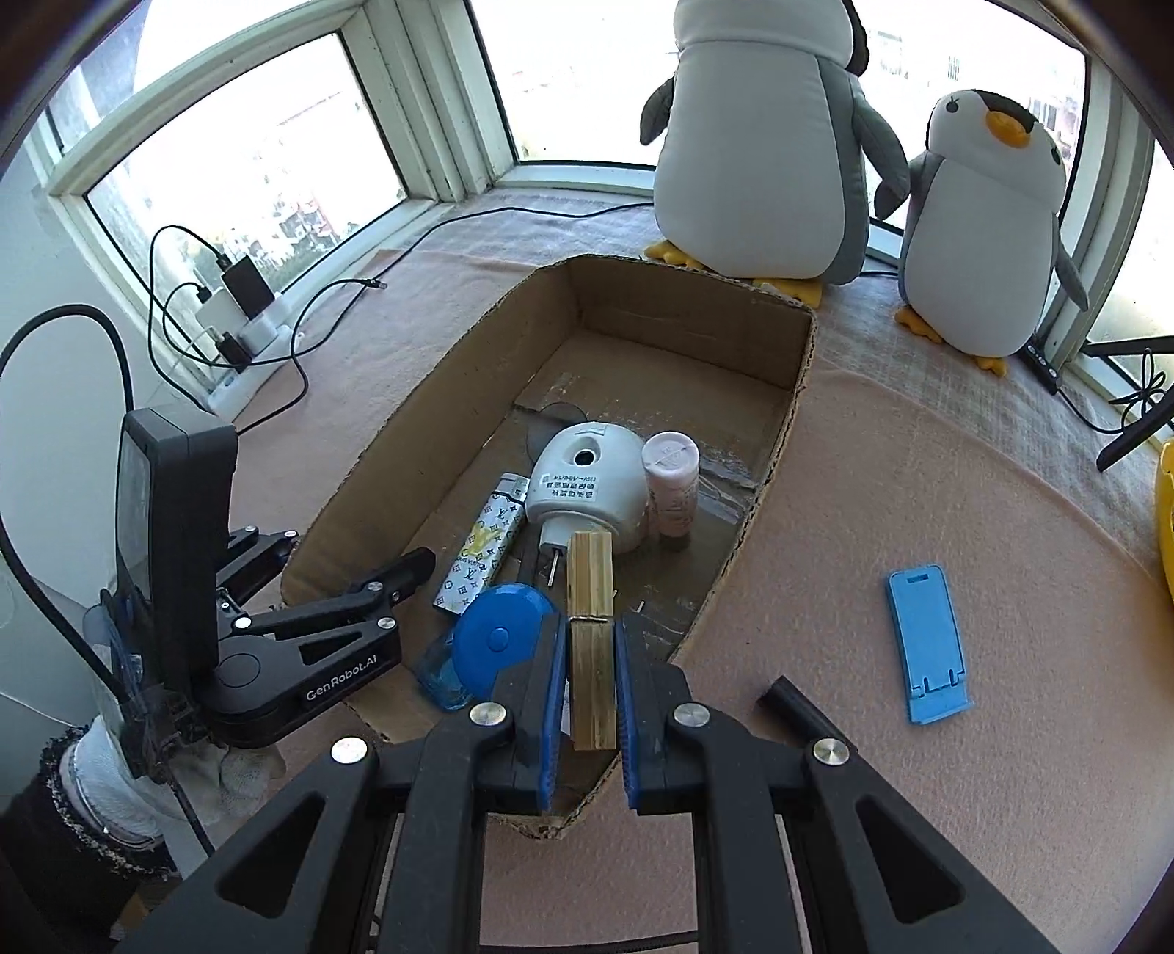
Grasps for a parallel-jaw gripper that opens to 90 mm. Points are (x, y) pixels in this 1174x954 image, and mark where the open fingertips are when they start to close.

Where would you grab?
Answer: [[559, 773], [606, 840]]

